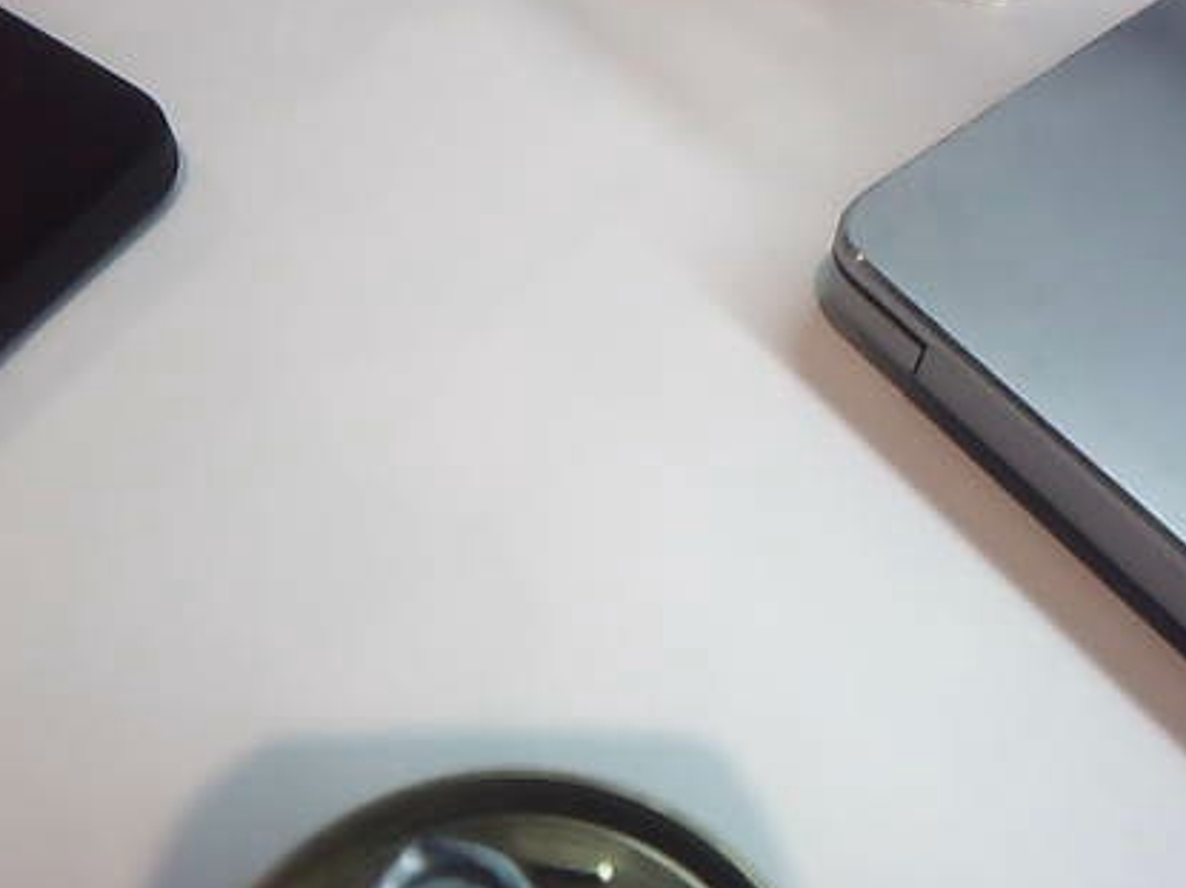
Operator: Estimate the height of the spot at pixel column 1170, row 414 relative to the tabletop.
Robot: 2.2 cm
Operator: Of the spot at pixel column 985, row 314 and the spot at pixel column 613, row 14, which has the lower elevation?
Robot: the spot at pixel column 613, row 14
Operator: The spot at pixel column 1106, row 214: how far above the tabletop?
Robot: 2.1 cm
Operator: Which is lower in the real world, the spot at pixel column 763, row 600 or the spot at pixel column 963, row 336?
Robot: the spot at pixel column 763, row 600
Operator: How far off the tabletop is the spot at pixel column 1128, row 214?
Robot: 2.1 cm
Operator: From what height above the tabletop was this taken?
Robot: 18.4 cm
